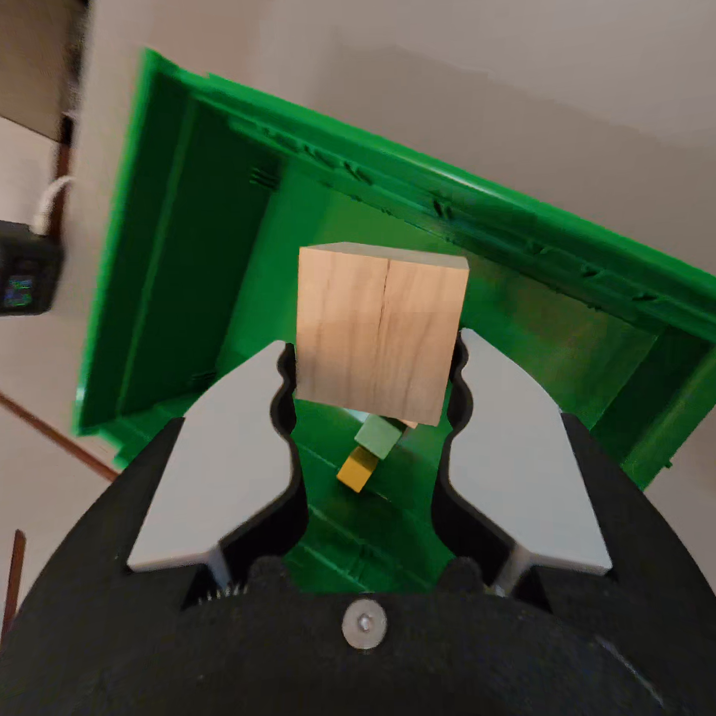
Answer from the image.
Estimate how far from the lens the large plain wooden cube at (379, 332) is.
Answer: I'd say 117 millimetres.
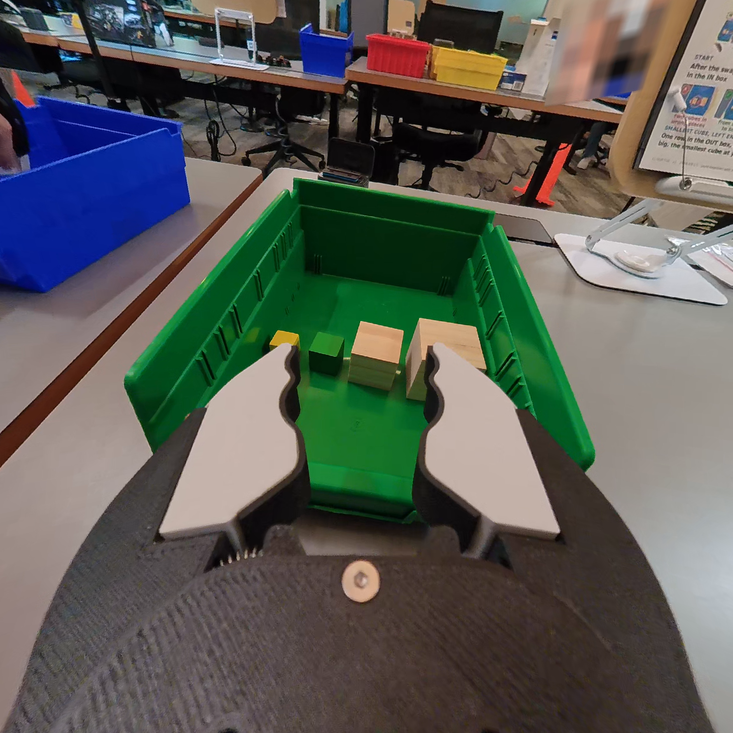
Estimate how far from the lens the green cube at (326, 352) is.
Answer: I'd say 264 millimetres.
